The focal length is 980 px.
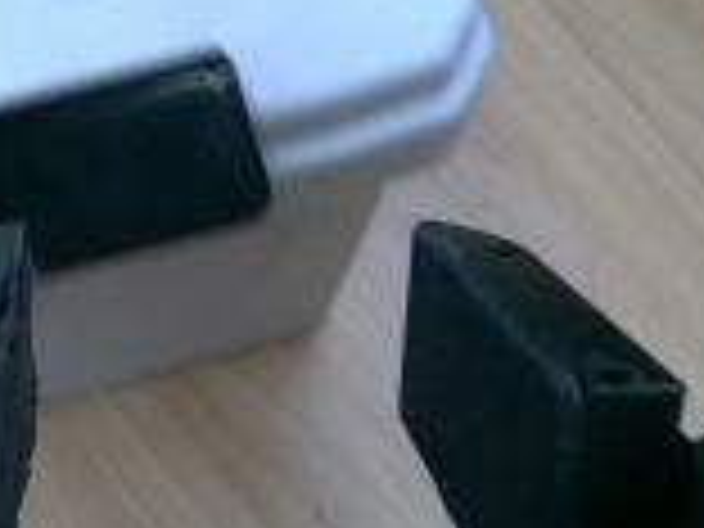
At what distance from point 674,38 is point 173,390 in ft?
0.734

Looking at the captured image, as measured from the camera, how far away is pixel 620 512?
0.258 ft

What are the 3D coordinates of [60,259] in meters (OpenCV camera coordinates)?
(-0.050, -0.001, 0.163)

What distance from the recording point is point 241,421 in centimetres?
29.4

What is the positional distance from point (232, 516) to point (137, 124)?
0.500ft

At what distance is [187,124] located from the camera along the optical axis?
167 millimetres

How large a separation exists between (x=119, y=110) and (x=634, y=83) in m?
0.251

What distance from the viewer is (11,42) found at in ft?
0.562

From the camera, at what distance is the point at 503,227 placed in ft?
1.108

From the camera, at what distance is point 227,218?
0.557 ft

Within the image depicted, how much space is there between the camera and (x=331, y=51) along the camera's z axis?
0.591 ft

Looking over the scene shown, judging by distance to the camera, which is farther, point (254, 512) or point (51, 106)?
point (254, 512)

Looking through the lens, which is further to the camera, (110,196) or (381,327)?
(381,327)

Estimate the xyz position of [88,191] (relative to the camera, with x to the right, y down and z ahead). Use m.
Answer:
(-0.045, -0.012, 0.163)

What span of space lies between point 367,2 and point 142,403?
0.154m

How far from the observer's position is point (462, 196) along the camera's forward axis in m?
0.340

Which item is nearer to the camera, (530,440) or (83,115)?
(530,440)

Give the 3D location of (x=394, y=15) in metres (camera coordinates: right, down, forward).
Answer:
(0.007, -0.046, 0.186)

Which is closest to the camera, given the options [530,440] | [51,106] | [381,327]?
[530,440]

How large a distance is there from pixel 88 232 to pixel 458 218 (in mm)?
190

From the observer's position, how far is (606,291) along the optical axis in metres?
0.333

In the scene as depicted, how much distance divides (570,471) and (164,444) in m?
0.225

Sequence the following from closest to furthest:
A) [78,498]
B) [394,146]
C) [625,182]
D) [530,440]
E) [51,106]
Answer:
[530,440] < [51,106] < [394,146] < [78,498] < [625,182]
